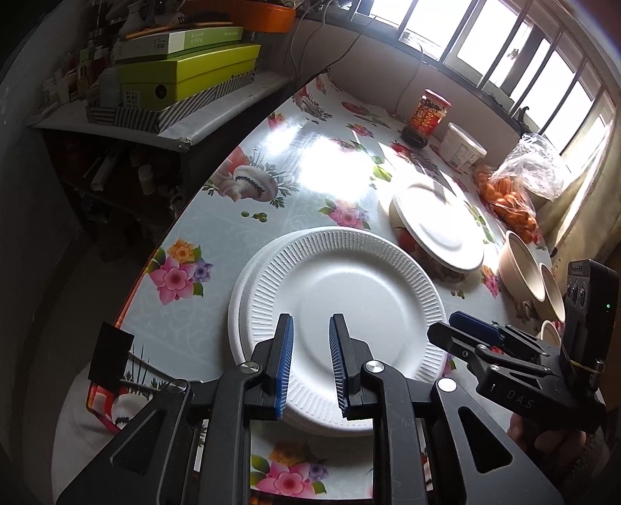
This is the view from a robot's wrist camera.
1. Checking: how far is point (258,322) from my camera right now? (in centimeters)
16 cm
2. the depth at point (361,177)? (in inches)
12 in
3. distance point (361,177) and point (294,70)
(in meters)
0.50 m
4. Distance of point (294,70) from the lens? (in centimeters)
53 cm
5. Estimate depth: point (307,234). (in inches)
8 in
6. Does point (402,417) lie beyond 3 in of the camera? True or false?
False
